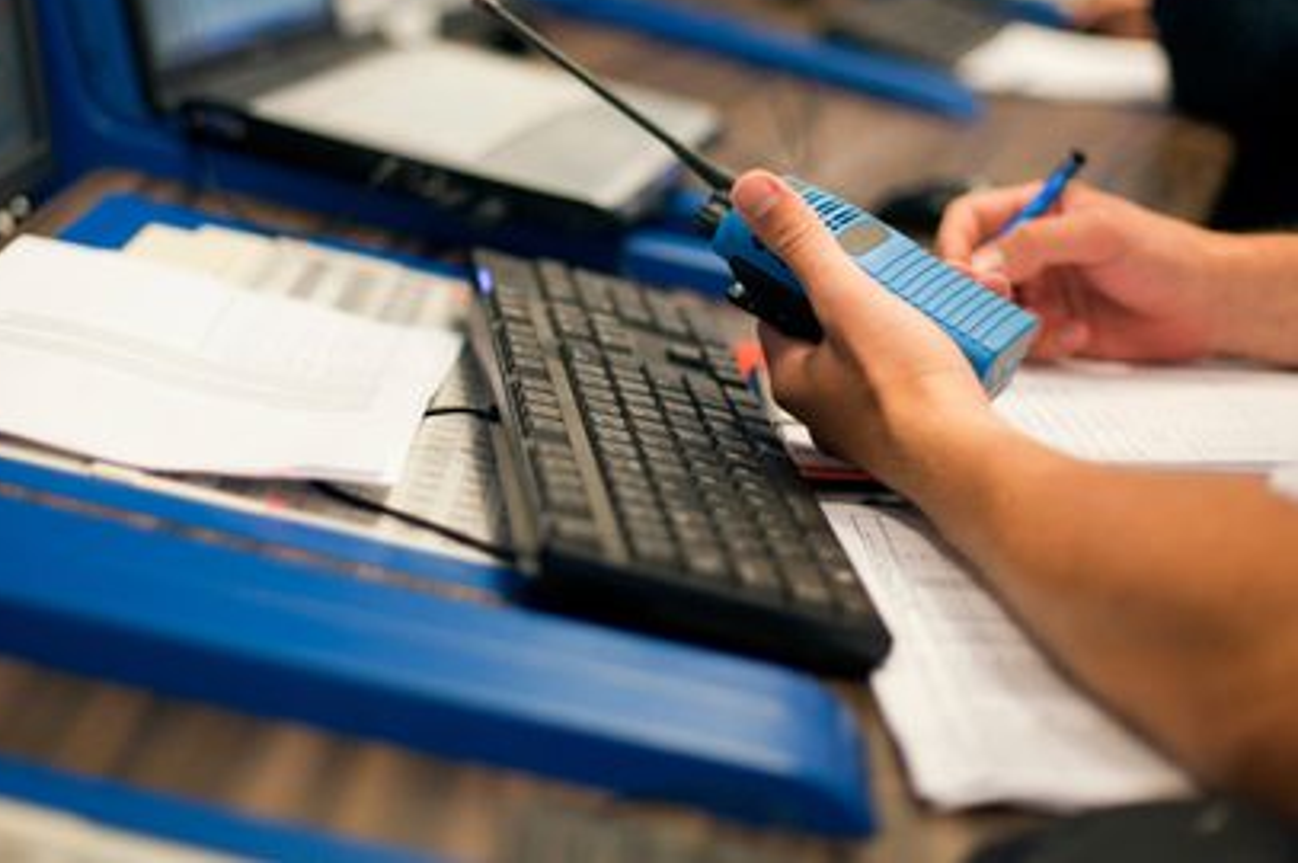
Input: Tell me the distance from the viewpoint to the computer keyboard at (656, 474). No need to be exact. Write numbers in words.
Output: Nine hundred one millimetres
Input: Estimate how far from the lens the white document at (164, 372) is. No need to be exact. Write numbers in words.
Output: Nine hundred thirty-two millimetres
Input: What distance is the cable at (414, 519) from the camera at? No need to be exact. Write numbers in words.
Output: Eight hundred ninety-one millimetres
Input: Give me the direct distance from the computer keyboard at (656, 474) to the white document at (164, 372). No need to be exact. Write numbers in words.
Output: Two hundred thirty-five millimetres
